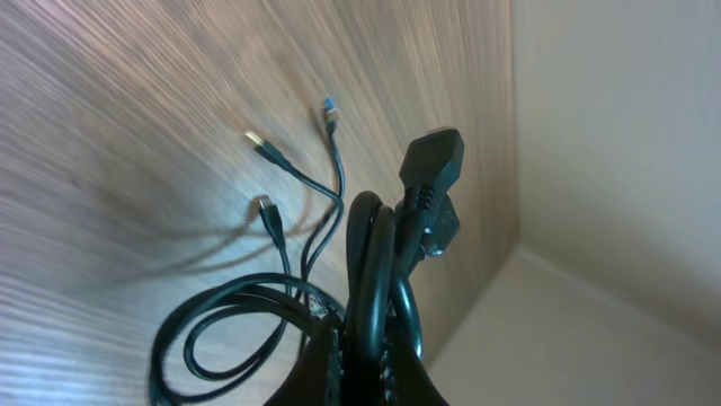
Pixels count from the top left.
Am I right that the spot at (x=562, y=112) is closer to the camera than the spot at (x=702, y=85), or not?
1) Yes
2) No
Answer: 2) No
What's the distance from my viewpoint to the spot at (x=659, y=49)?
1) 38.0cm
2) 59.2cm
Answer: 1) 38.0cm
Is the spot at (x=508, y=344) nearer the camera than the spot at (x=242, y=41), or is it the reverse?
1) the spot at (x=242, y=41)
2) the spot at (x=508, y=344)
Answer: 1) the spot at (x=242, y=41)
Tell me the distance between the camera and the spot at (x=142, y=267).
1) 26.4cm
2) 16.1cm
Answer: 1) 26.4cm
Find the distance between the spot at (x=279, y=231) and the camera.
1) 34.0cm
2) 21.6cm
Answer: 1) 34.0cm
